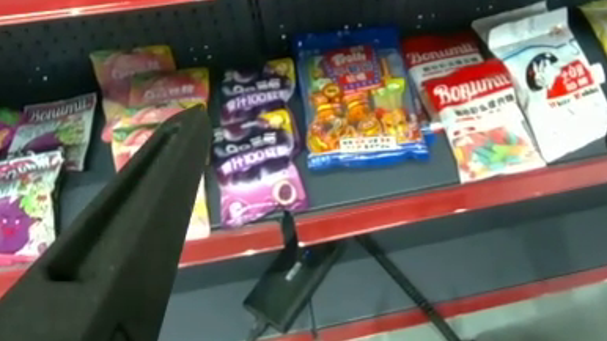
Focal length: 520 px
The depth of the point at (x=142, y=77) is 78.6 centimetres.
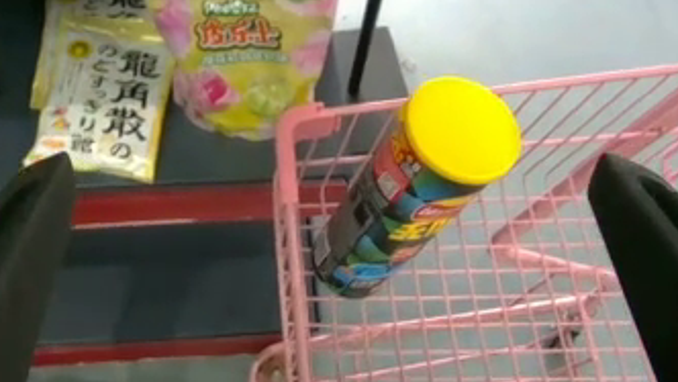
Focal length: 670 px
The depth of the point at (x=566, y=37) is 160.1 centimetres.
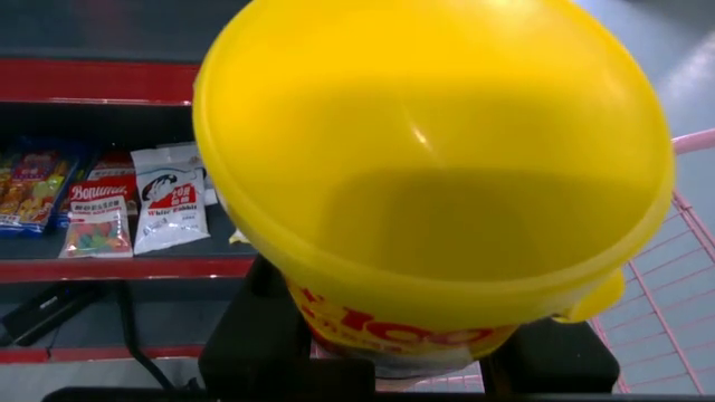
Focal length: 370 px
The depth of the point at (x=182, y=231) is 70.3 centimetres.
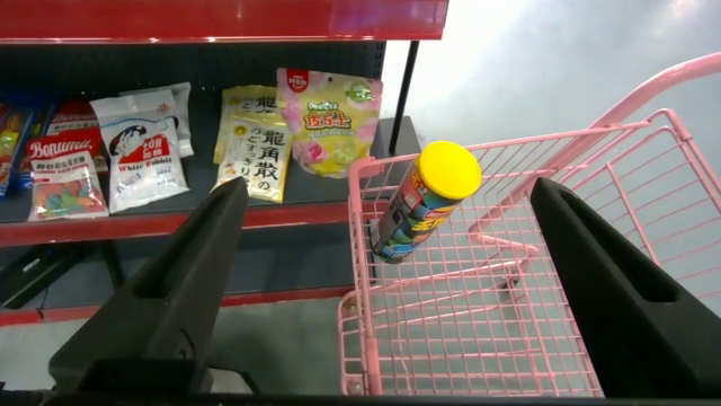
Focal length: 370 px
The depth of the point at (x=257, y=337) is 106.1 centimetres.
